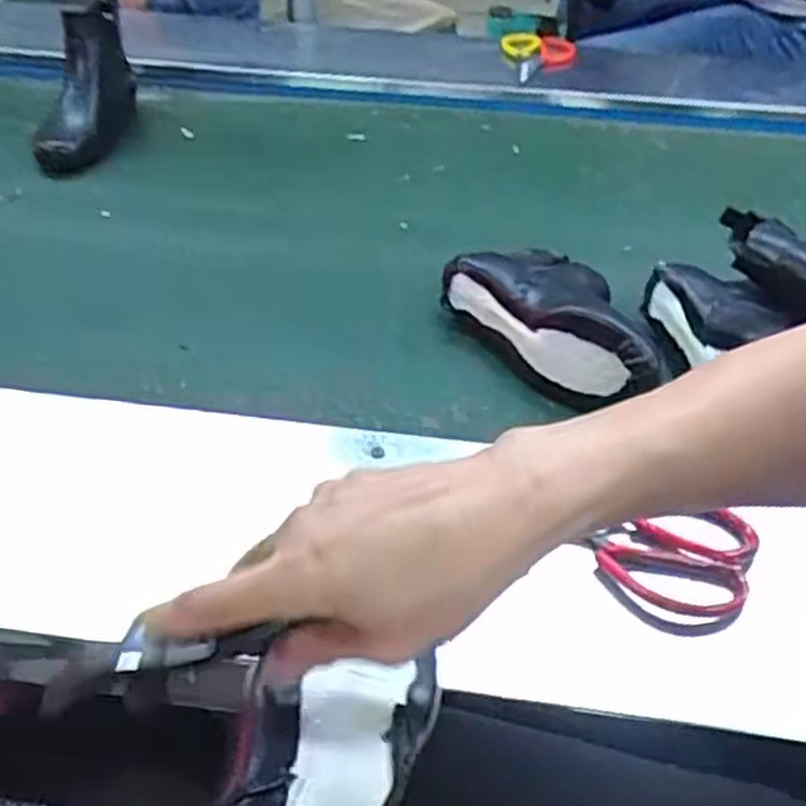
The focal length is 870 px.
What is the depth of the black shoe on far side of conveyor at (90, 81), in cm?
109.8
